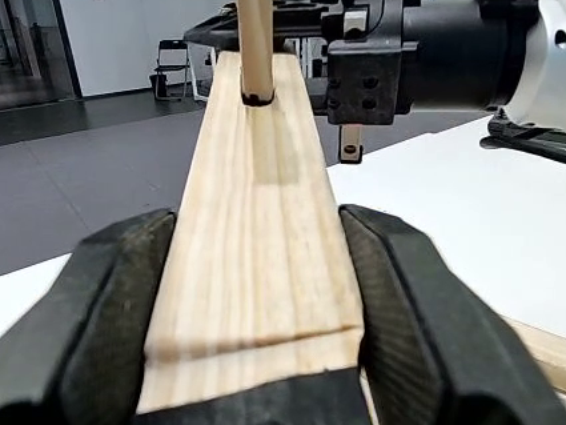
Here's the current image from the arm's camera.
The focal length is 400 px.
Does the gap between the lens and point <349, 7> exceed 500 millimetres? no
What's nearer the camera in this picture, point <107, 241> or point <306, 96>? point <107, 241>
Distance of point <184, 423> from the lens? A rough figure will do. Write numbers in words. sixty-two millimetres
Which of the two, point <235, 161> or point <418, 240>, is further from the camera? point <235, 161>
